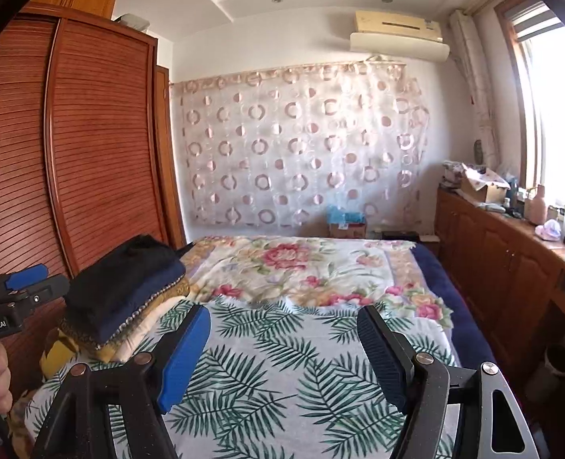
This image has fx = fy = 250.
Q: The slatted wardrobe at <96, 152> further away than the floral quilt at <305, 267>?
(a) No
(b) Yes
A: a
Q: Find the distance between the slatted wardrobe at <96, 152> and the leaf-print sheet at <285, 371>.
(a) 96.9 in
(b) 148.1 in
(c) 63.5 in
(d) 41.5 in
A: d
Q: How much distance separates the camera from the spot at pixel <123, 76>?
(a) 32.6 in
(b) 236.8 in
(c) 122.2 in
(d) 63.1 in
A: a
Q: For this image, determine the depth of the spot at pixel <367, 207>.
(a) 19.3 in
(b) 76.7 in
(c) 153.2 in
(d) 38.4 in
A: b
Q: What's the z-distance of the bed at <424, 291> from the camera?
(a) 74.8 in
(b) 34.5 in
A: b
